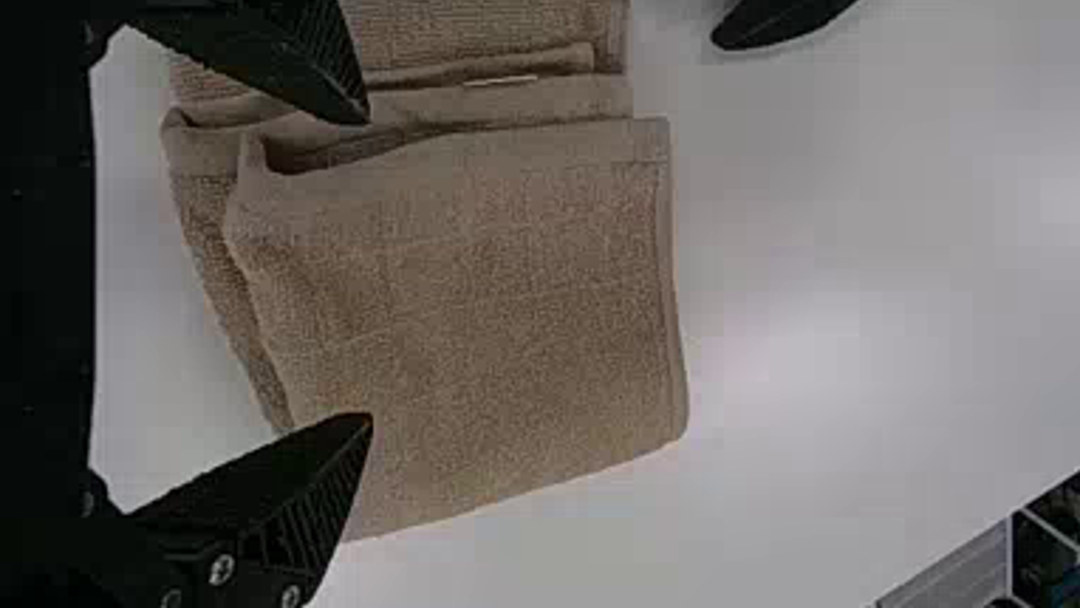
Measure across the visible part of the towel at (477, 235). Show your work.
Physical size ≈ 18.2 cm
Edge pixels: (218, 316), (668, 176)
Size in pixels = √((668 − 218)² + (316 − 176)²) = 471 px
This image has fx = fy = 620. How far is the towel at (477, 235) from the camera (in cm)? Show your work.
Distance = focal length × physical size ÷ size in pixels = 620 × 18.2 ÷ 471 = 24.0 cm
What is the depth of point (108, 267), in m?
0.225
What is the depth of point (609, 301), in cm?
27.2
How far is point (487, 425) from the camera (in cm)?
26.2
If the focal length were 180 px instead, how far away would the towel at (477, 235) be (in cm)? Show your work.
Distance = focal length × physical size ÷ size in pixels = 180 × 18.2 ÷ 471 = 7.0 cm
